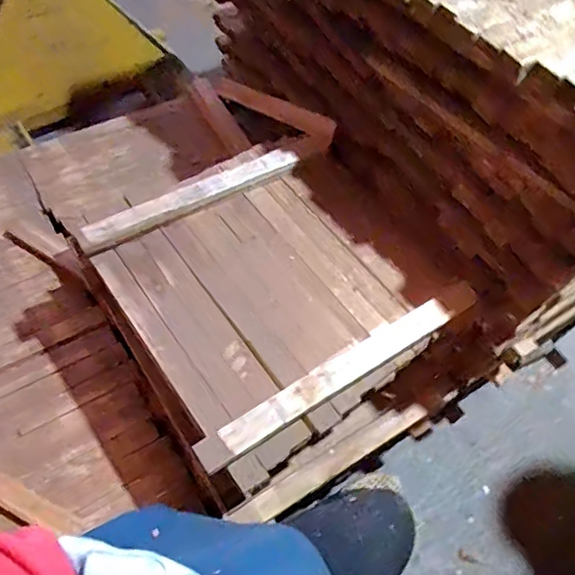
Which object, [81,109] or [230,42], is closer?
[230,42]

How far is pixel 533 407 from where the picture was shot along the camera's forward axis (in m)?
1.24

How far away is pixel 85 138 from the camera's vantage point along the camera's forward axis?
1.33m

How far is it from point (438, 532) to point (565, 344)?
0.56 meters

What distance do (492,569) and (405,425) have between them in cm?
36.1

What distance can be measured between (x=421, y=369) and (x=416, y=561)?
1.232ft

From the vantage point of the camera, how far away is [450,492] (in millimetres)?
1152

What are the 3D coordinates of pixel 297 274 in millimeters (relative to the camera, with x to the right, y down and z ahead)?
(17, -23, 938)

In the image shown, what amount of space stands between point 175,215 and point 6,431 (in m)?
0.48

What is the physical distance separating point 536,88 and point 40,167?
104.9 cm

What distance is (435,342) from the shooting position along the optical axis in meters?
0.94

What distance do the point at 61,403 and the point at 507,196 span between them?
83.9 cm

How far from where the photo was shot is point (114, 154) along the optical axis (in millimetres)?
1348

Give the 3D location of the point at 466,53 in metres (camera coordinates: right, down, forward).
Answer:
(0.250, -0.327, 0.773)

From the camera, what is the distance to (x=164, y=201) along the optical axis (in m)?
0.94

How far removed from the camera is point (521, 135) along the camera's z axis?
30.88 inches

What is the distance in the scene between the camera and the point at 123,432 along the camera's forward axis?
981 mm

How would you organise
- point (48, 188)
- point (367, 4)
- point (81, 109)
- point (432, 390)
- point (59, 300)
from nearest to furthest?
1. point (367, 4)
2. point (432, 390)
3. point (59, 300)
4. point (48, 188)
5. point (81, 109)

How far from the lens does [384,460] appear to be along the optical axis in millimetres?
1164

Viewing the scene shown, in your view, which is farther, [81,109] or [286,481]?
[81,109]

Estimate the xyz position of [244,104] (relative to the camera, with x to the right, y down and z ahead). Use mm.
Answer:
(-110, -469, 1423)

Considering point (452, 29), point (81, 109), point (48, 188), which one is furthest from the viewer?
point (81, 109)

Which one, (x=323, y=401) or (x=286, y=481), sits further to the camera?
(x=286, y=481)
